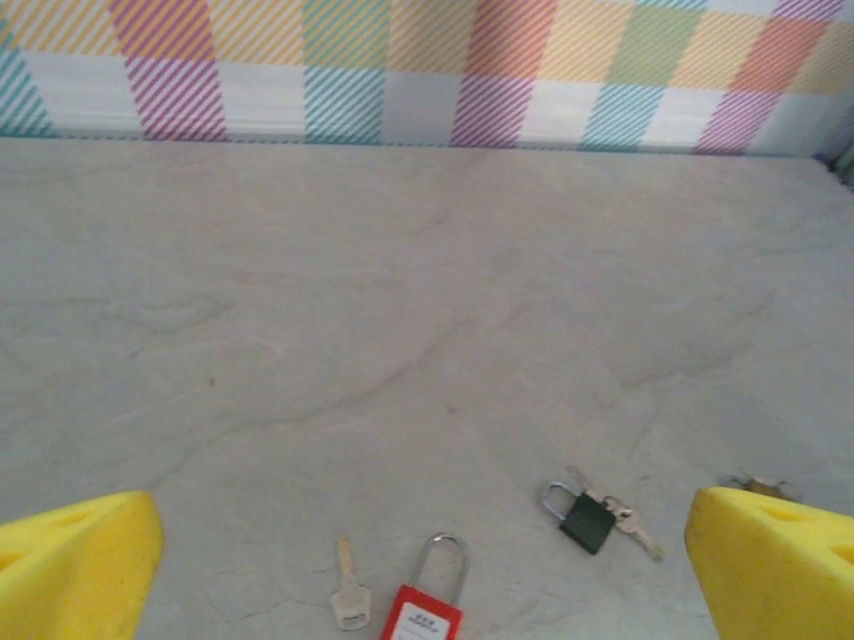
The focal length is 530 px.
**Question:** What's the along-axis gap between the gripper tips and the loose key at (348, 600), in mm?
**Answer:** Estimated 136 millimeters.

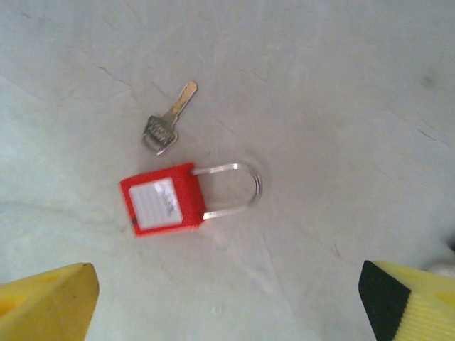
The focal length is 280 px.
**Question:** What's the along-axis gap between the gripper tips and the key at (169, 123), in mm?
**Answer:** Estimated 104 millimeters.

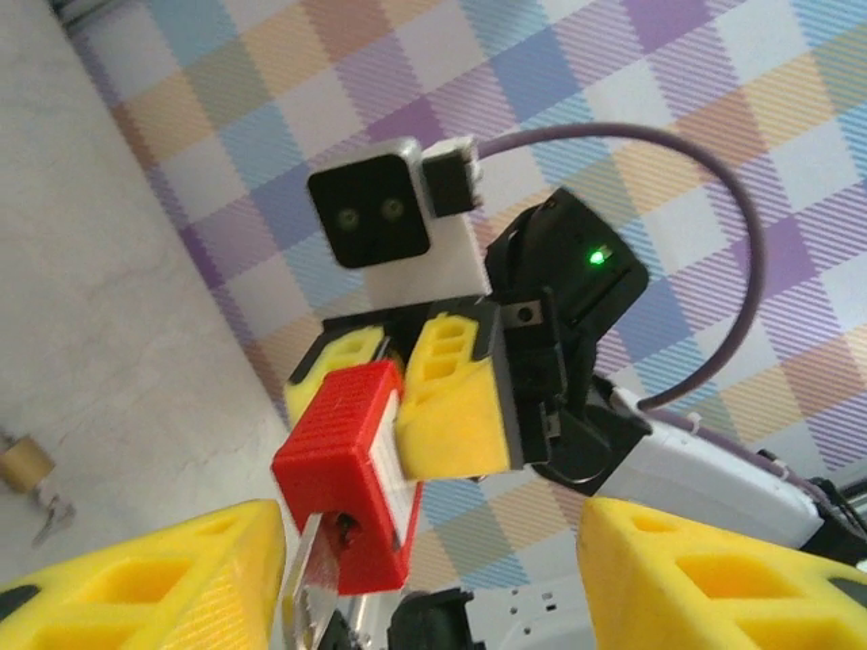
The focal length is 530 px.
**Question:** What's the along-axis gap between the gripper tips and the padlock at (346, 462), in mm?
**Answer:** Estimated 17 millimeters.

